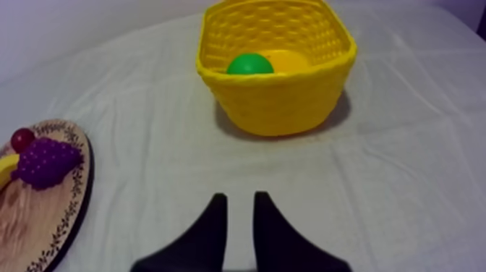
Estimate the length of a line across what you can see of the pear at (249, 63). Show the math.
Real size ≈ 5.2 cm
Edges: (230, 63), (270, 63)
Size in the image = 270 - 230 = 40 px
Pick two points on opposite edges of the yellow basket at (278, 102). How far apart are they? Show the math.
Real size ≈ 16.0 cm
Edges: (197, 68), (351, 68)
Size in the image = 351 - 197 = 154 px
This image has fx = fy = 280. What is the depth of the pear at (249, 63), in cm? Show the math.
Depth = focal length · real size / size in the image = 280 · 5.2 / 40 = 36.4 cm
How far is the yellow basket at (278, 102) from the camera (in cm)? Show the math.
Depth = focal length · real size / size in the image = 280 · 16.0 / 154 = 29.1 cm
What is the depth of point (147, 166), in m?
0.330
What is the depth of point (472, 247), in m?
0.218
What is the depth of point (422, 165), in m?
0.295
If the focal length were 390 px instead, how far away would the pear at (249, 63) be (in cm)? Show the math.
Depth = focal length · real size / size in the image = 390 · 5.2 / 40 = 50.7 cm
